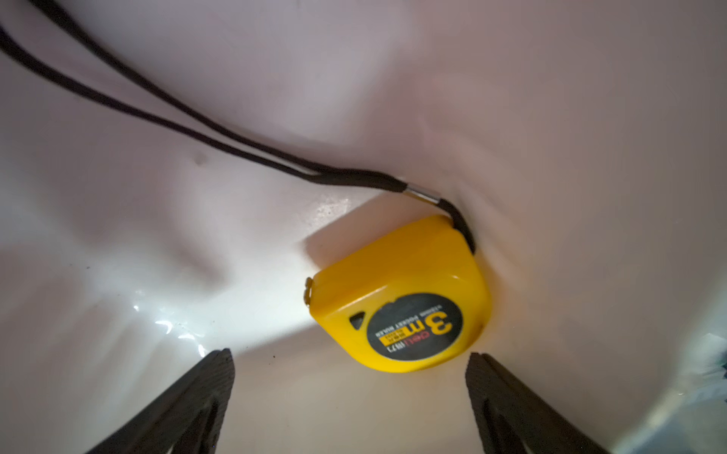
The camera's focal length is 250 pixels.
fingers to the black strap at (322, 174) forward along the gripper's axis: 0.8 in
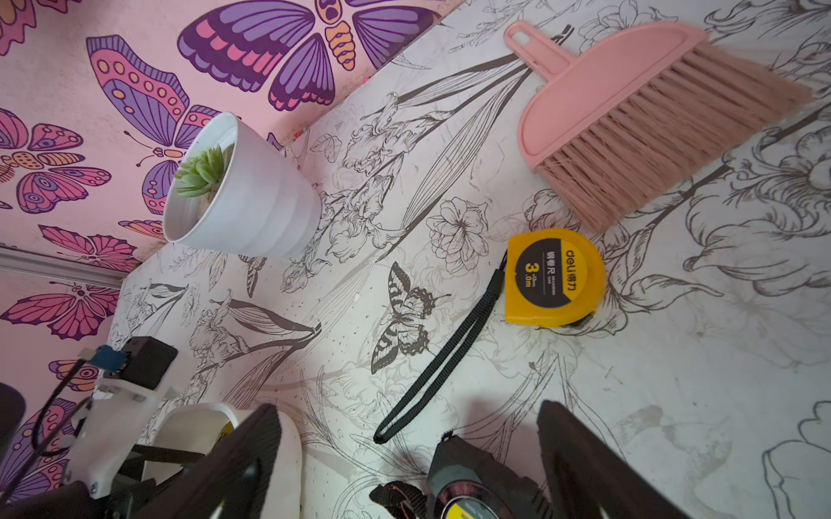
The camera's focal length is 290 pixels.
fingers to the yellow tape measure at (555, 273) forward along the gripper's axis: 3.4 in
